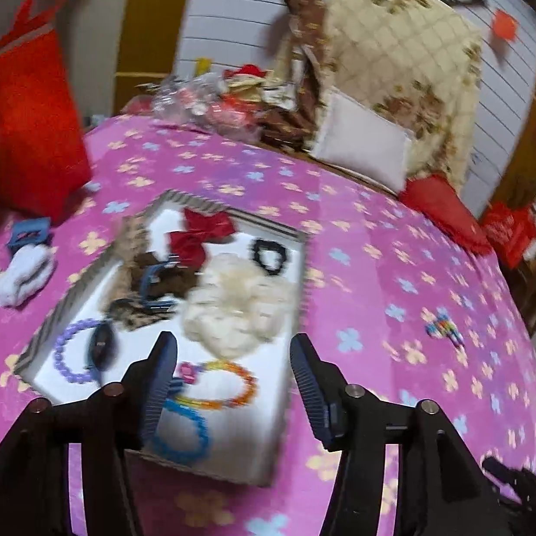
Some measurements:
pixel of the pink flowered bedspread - (366, 252)
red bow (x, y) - (199, 234)
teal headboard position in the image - Not in this picture.
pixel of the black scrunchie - (271, 254)
